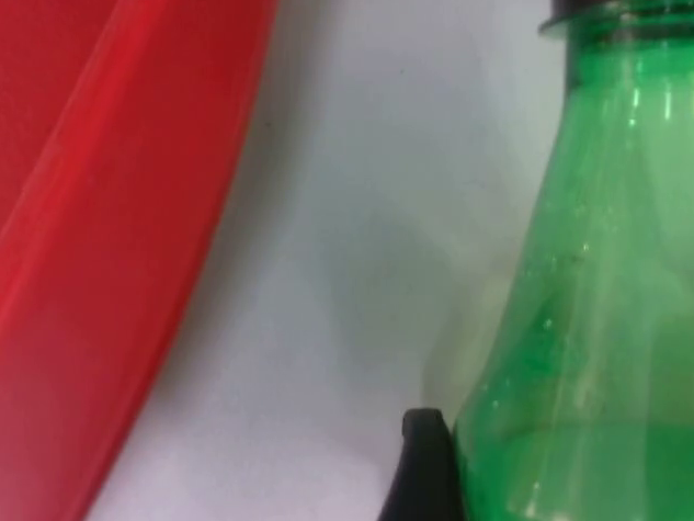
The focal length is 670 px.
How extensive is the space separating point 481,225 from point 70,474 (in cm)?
7.9

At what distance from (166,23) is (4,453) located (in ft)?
0.214

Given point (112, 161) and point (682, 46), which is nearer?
point (112, 161)

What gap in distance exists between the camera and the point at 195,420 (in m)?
0.127

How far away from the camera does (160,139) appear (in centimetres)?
9.4

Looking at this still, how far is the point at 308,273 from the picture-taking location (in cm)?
12.3

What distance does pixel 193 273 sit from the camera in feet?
0.321

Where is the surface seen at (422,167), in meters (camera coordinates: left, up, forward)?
(-0.014, 0.017, 0.121)

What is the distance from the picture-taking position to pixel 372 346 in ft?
0.412

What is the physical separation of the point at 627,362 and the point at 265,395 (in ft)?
0.221

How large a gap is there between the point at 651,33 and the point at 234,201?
77 mm

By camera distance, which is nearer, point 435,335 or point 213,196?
point 213,196

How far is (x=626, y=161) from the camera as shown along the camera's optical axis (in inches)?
4.73

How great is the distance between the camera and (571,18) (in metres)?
0.117

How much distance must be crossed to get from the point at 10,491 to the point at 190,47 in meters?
0.070

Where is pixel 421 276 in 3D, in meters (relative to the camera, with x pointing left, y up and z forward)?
(-0.014, -0.003, 0.124)

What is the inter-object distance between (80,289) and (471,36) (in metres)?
0.076

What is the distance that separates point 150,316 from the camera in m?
0.097

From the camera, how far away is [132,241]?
0.096 m

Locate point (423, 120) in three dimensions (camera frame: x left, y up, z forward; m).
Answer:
(-0.014, 0.025, 0.119)
